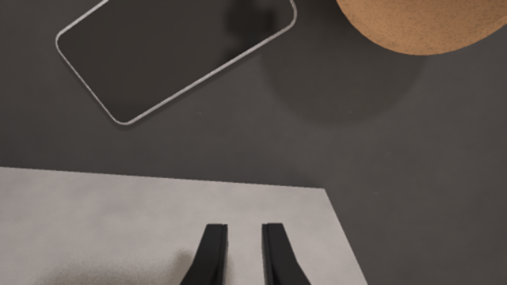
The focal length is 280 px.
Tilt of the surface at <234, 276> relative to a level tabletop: 90 deg
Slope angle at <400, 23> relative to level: 60 deg
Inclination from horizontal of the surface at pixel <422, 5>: 59 deg
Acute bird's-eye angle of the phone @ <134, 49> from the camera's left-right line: 30 deg
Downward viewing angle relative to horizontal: 67 deg
